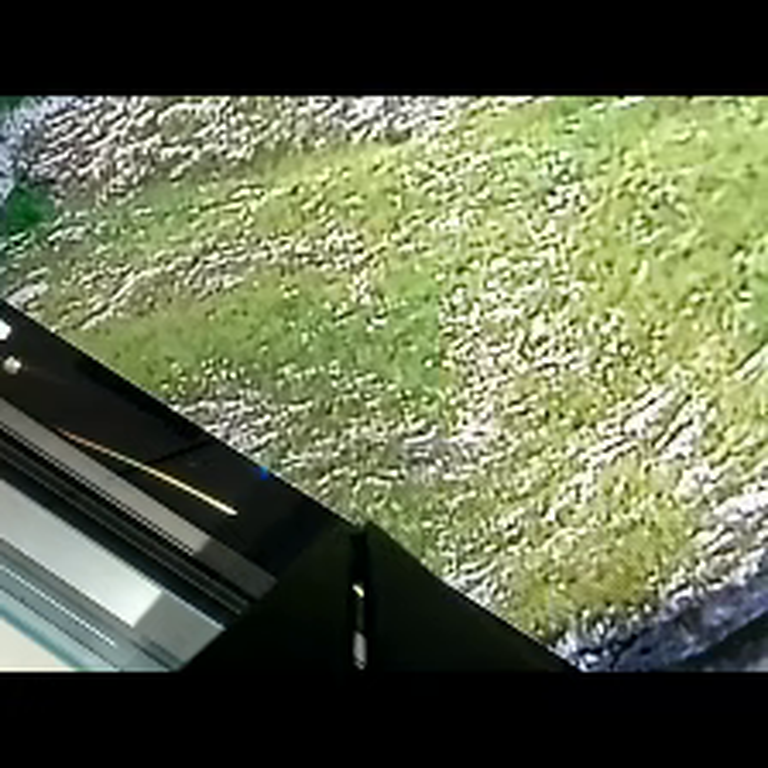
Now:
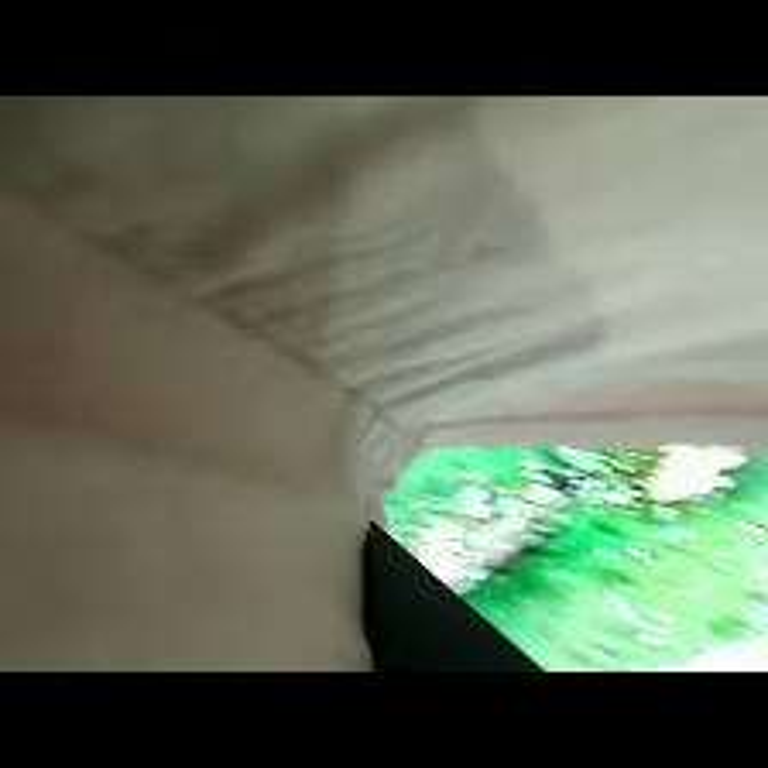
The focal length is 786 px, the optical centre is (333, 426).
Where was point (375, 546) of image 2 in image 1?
on the gripper
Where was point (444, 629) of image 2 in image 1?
on the gripper
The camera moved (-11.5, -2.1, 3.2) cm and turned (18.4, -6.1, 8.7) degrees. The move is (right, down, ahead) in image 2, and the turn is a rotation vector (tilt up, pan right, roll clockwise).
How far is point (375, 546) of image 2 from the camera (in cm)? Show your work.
In image 1: it moves with the camera, so can't triangulate
Depth by eye ≈ 14.6 cm
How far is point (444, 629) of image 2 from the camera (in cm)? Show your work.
In image 1: it moves with the camera, so can't triangulate
Depth by eye ≈ 11.1 cm
